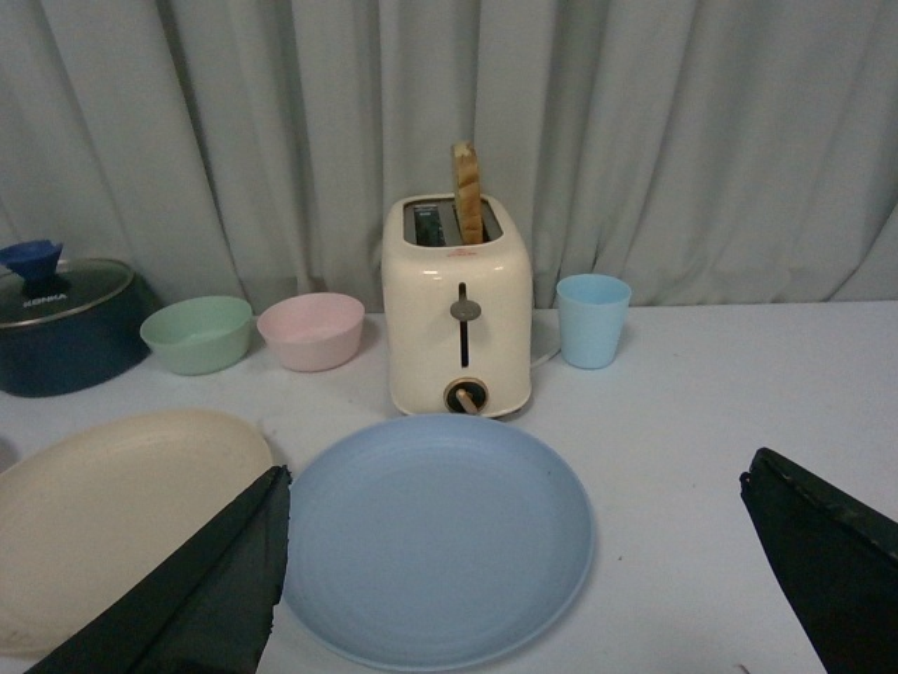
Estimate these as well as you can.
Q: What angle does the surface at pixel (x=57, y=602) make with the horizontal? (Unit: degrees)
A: approx. 7°
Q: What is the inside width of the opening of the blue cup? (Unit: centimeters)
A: approx. 7.1 cm
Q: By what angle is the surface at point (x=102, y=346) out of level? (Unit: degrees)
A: approx. 86°
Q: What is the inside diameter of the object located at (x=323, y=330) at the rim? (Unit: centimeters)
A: approx. 10.3 cm
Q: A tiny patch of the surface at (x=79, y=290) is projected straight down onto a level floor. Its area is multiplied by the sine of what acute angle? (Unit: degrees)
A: approx. 88°
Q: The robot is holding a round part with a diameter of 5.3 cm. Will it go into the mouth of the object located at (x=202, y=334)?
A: yes
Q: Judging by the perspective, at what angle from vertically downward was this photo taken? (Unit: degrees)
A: approx. 60°
